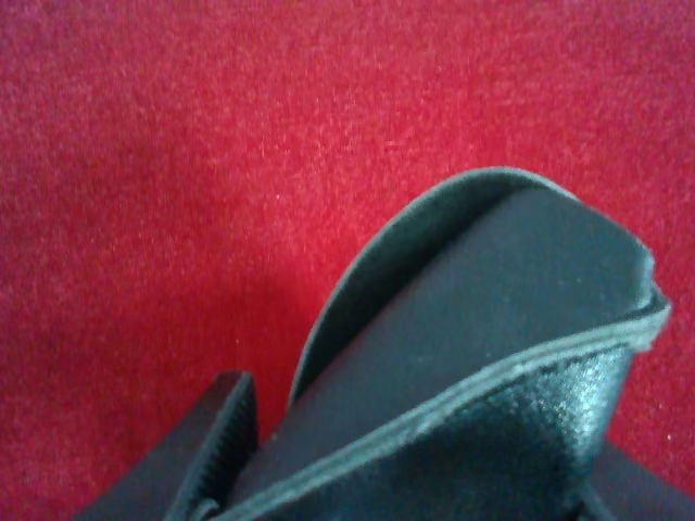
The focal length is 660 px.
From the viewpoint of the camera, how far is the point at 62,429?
18.1cm

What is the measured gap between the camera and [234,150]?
18.9 centimetres

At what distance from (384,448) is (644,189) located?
16.7cm

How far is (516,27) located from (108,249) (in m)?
0.137

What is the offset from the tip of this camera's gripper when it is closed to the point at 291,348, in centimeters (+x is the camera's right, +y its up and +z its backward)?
(-2.1, 0.3, -7.1)

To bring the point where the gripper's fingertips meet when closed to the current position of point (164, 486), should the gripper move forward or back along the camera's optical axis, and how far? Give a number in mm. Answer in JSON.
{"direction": "back", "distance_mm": 39}

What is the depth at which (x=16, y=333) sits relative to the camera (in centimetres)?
18.0

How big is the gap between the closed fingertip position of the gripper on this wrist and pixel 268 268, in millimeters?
79

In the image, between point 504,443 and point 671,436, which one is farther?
point 671,436

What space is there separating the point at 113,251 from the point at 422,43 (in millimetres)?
108

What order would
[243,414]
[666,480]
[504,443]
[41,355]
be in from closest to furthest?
[504,443]
[243,414]
[41,355]
[666,480]

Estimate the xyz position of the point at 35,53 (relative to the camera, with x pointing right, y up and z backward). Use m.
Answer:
(-0.087, 0.058, -0.185)

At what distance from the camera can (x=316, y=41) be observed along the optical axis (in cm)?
19.5

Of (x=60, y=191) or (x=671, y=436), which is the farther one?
(x=671, y=436)

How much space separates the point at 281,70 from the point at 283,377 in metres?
0.089

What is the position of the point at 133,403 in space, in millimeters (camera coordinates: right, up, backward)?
(-60, -39, -184)

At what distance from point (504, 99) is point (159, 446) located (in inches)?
6.01

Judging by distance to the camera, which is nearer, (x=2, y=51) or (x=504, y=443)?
(x=504, y=443)

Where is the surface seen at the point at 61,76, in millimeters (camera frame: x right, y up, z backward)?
(-80, 51, -185)

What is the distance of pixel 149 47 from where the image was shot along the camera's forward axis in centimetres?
18.9

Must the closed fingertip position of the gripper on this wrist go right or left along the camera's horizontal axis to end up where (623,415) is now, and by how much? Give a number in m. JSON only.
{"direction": "right", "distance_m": 0.079}

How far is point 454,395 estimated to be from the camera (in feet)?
0.228

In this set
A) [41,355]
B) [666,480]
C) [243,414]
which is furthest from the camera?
[666,480]

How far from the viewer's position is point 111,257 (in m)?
0.184

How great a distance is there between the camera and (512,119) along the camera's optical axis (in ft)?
0.664

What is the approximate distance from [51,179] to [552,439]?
15.5 cm

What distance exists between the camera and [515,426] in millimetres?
73
